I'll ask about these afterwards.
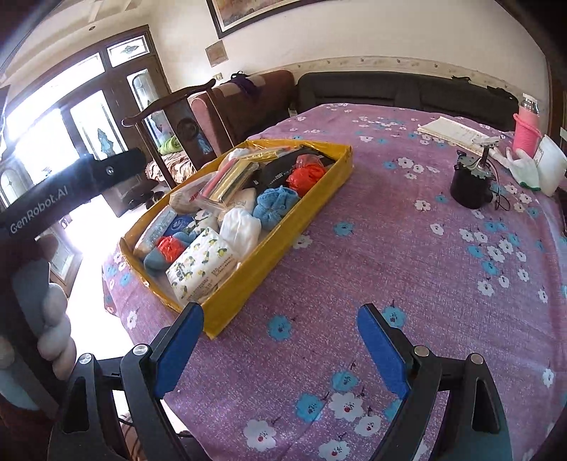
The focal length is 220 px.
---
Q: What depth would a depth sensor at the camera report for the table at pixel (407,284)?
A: 171 mm
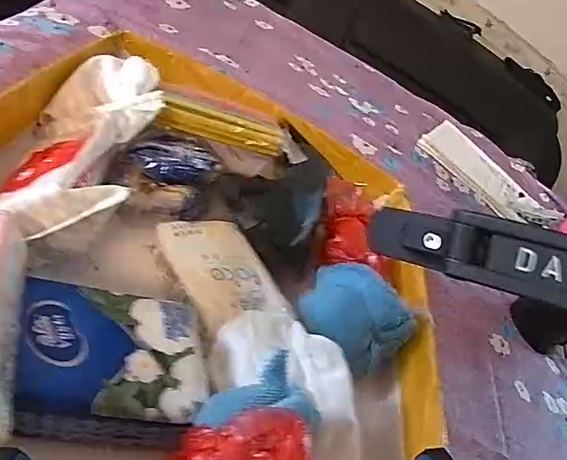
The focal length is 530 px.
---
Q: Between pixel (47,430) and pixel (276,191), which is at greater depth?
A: pixel (276,191)
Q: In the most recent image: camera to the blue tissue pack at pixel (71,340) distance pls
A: 156 mm
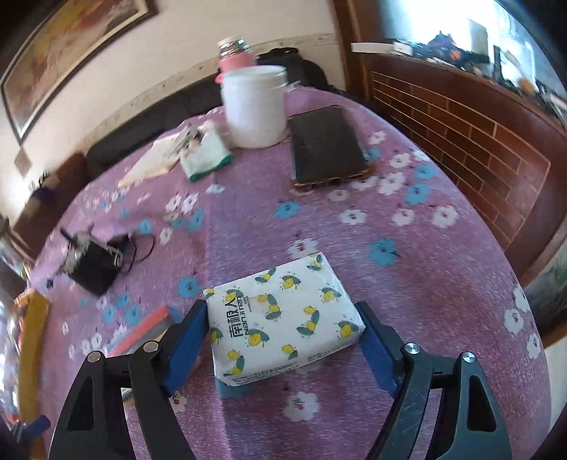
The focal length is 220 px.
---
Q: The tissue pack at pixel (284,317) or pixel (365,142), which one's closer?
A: the tissue pack at pixel (284,317)
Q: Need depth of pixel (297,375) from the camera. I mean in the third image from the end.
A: 142 mm
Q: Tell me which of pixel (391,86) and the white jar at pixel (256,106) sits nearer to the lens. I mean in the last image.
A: the white jar at pixel (256,106)
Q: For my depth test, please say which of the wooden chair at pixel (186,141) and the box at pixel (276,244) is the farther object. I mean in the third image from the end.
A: the wooden chair
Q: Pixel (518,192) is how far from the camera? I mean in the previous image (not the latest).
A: 746 mm
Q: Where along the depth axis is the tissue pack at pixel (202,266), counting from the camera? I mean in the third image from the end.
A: 197 mm
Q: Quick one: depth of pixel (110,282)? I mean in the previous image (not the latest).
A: 220 mm
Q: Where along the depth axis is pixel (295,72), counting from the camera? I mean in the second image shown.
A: 610 mm
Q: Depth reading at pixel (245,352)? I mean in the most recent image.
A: 95 mm
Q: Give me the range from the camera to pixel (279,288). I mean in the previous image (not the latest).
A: 262 mm
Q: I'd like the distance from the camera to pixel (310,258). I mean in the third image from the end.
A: 219 mm
